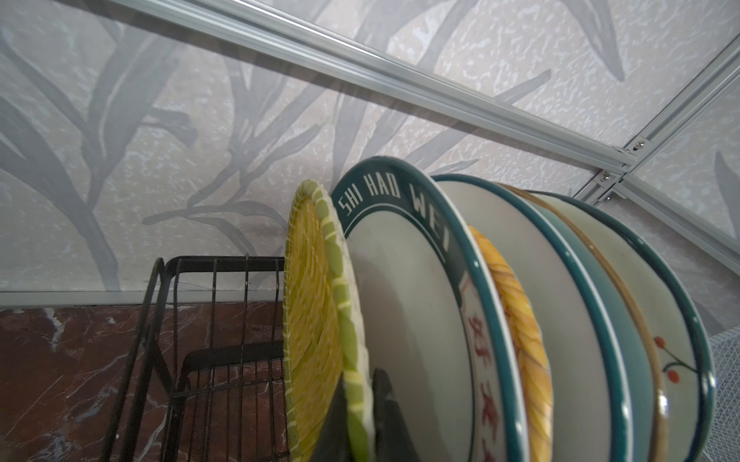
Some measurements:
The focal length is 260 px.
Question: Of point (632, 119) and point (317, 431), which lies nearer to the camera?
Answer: point (317, 431)

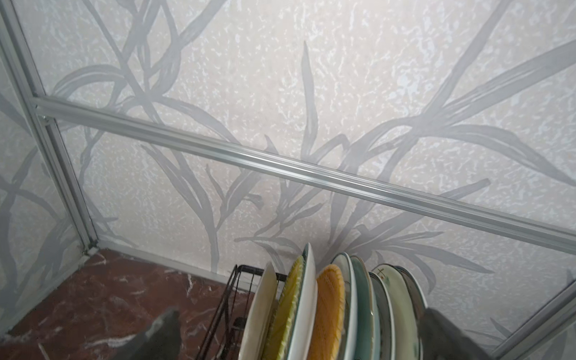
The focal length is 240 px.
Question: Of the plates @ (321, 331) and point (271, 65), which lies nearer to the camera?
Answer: the plates @ (321, 331)

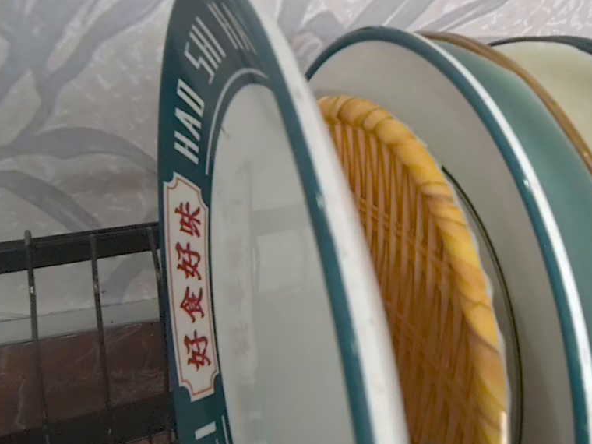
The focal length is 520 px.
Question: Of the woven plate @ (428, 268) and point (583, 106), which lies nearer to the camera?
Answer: the woven plate @ (428, 268)

